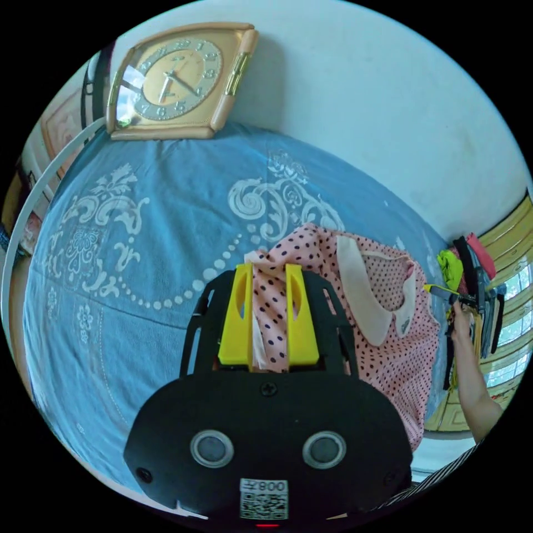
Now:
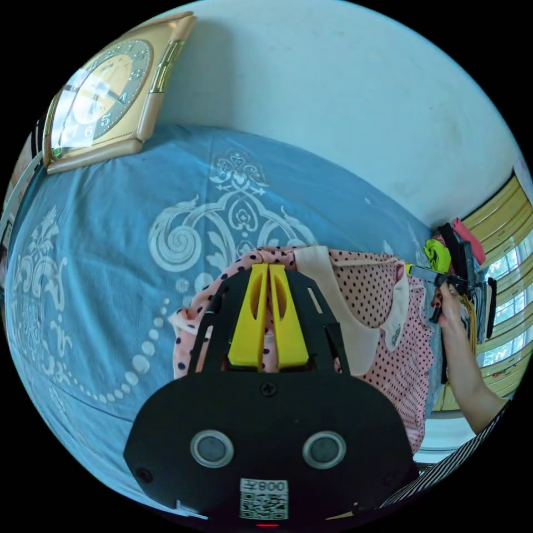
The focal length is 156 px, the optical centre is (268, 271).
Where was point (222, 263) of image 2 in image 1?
[279, 220]
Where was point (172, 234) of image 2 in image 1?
[246, 196]
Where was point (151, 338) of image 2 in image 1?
[224, 257]
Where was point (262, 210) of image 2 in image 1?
[305, 194]
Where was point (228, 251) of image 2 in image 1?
[282, 214]
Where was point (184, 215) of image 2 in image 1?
[253, 187]
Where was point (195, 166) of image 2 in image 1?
[257, 157]
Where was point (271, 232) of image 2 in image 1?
[311, 209]
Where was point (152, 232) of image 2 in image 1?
[230, 193]
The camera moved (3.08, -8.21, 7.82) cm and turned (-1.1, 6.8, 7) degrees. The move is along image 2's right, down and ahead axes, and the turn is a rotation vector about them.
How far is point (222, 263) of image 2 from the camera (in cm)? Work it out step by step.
Match in image 1: (279, 220)
Lens distortion: small
Corrected for the turn = (279, 220) rotated by (1.1, -6.8, -7) degrees = (254, 217)
Disparity in y = 217 - 263 = -46 px
Pixels from centre = 217 - 271 = -54 px
Depth = (focal length × move down - pixels from centre × move ahead) / disparity = (156 × (-8.21) - (-54) × 7.82) / (-46) = (-1280.76 - (-422.28)) / (-46) = -858.48 / (-46) = 18.7 cm
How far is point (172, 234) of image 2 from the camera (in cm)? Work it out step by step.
Match in image 1: (246, 196)
Lens distortion: too large to triangulate
Estimated depth ≈ 16.6 cm
